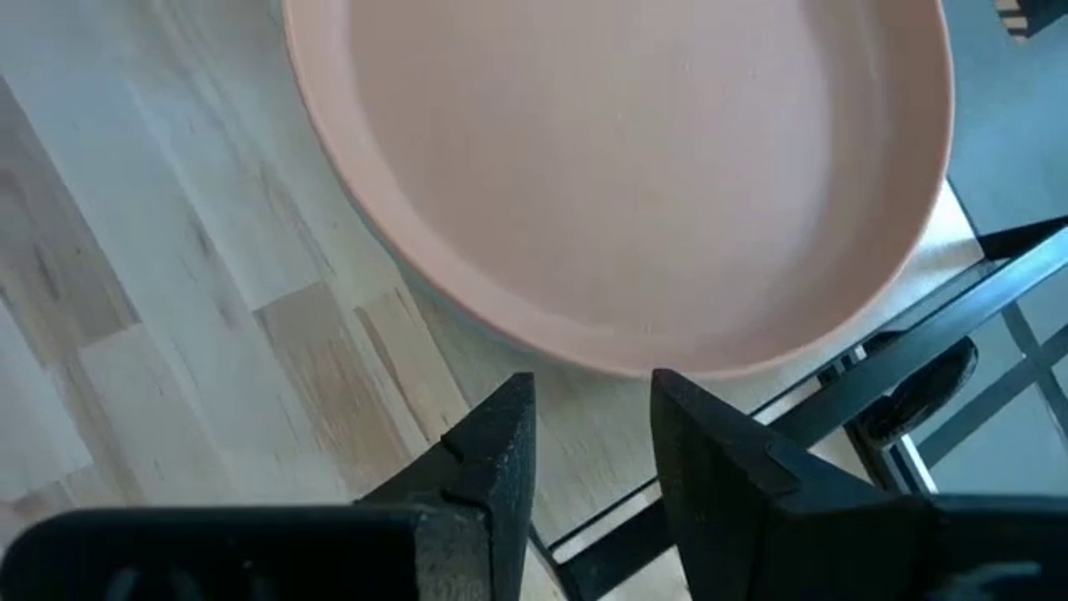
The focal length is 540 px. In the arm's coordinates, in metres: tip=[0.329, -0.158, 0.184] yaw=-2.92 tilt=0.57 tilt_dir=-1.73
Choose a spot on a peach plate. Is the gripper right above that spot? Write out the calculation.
Peach plate: at (646, 169)
Spot straight below the gripper: (544, 393)
Gap right in the picture ≈ 0.028 m
Gap up in the picture ≈ 0.066 m
Picture right, in the arm's axes = (cos(yaw), sin(yaw)) = (cos(-2.92), sin(-2.92)) = (-0.976, -0.220)
Picture up, in the arm's axes = (-sin(yaw), cos(yaw)) = (0.220, -0.976)
Move = gap right · picture right + gap up · picture up = 0.028 · (-0.976, -0.220) + 0.066 · (0.220, -0.976) = (-0.013, -0.071) m
New position = tip + move = (0.329, -0.158) + (-0.013, -0.071) = (0.316, -0.229) m
Distance to move = √((-0.013)² + (-0.071)²) = 0.072 m
Lined up (within 0.02 m)? 0.072 ≥ 0.02, so no
